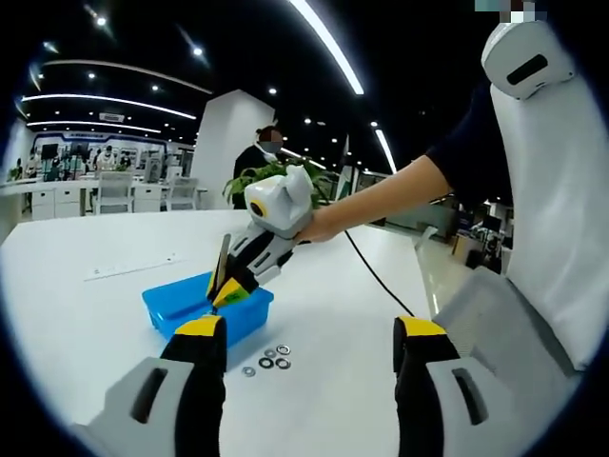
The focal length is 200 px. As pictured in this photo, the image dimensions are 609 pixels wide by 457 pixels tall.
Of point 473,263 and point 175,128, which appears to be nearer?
point 473,263

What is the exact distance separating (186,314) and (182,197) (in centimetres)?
276.9

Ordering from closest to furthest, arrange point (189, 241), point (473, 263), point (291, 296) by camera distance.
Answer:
point (291, 296) < point (189, 241) < point (473, 263)

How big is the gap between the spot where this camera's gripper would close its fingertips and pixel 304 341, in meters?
0.19

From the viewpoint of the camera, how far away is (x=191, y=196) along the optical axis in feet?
8.41

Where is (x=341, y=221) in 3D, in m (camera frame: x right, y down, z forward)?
(0.046, -0.011, 0.285)

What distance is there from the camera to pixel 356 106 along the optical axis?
11.008 ft

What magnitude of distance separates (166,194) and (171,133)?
12.589 feet

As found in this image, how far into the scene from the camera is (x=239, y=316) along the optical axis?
22.2cm

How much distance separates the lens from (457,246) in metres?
4.49

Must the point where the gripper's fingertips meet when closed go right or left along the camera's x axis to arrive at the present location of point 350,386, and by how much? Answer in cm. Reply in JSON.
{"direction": "right", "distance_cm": 4.8}

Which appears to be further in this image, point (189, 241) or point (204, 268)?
point (189, 241)

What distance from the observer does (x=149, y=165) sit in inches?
91.83

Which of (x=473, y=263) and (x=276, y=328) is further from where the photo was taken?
(x=473, y=263)

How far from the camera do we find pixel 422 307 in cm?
41.7

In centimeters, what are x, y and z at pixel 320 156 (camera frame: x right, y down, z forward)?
(32.2, -206.9, 548.1)

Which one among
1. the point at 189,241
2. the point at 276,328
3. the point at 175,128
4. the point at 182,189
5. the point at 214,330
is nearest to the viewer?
the point at 214,330

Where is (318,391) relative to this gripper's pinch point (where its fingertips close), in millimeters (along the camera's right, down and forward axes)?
(7, 129, 61)

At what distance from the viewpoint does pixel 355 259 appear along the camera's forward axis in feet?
2.39

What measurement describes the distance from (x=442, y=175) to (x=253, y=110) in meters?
3.78

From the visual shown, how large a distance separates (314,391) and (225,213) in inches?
43.65

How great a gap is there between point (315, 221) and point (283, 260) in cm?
7.0

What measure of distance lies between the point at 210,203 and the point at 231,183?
8.714 feet

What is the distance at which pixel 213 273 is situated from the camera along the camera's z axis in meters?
0.24

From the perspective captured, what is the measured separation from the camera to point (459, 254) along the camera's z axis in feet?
14.27

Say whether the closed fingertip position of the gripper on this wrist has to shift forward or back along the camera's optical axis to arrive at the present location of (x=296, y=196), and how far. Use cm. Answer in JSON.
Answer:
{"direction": "forward", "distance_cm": 11.1}

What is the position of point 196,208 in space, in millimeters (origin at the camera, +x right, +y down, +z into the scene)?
(-1680, -301, 2665)
